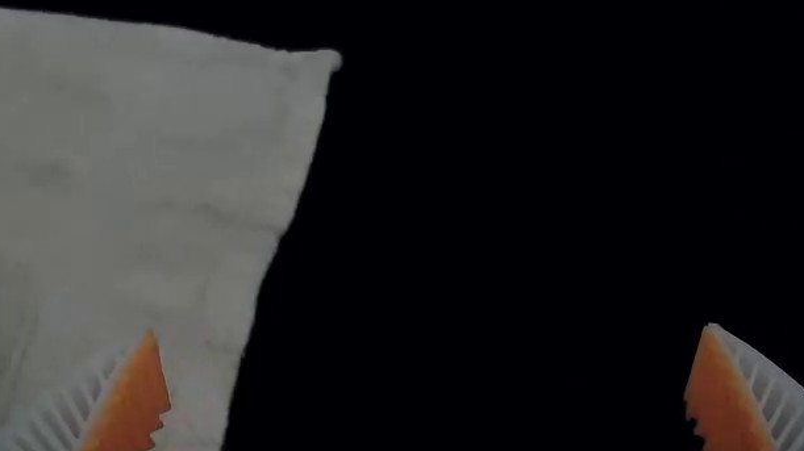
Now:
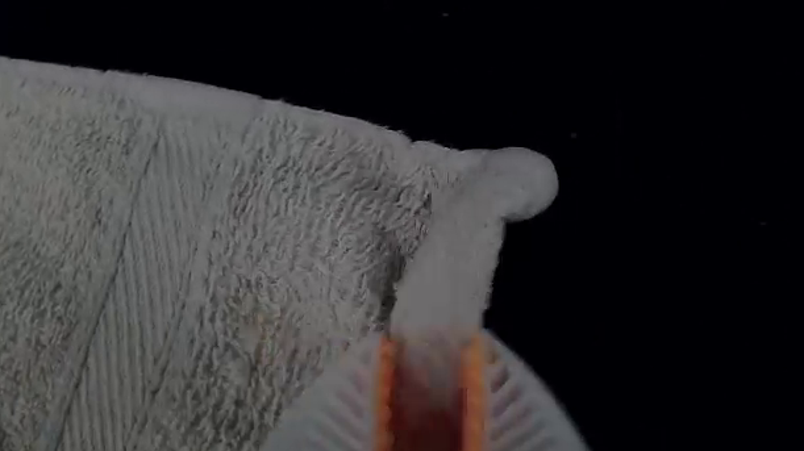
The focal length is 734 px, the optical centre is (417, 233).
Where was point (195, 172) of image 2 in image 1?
[174, 64]
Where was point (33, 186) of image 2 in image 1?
[92, 68]
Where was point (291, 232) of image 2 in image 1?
[214, 86]
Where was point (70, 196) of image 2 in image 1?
[112, 72]
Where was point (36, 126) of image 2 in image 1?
[93, 46]
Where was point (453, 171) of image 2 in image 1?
[282, 65]
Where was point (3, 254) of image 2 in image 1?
[74, 94]
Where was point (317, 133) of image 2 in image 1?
[228, 52]
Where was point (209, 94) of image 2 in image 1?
[182, 36]
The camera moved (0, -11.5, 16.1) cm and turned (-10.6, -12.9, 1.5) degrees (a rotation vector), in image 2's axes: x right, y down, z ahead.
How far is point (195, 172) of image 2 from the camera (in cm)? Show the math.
Match in image 1: (174, 64)
Lens distortion: too large to triangulate
Depth by eye ~ 13.3 cm
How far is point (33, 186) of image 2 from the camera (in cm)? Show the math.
Match in image 1: (92, 68)
Lens distortion: too large to triangulate
Depth by eye ~ 13.5 cm
